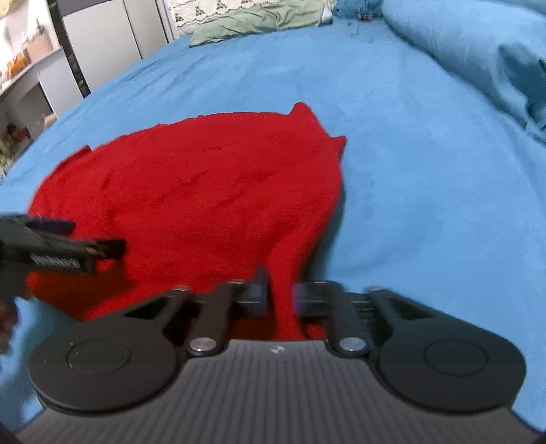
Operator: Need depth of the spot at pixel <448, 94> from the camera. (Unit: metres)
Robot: 0.262 metres
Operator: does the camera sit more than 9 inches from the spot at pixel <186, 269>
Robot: no
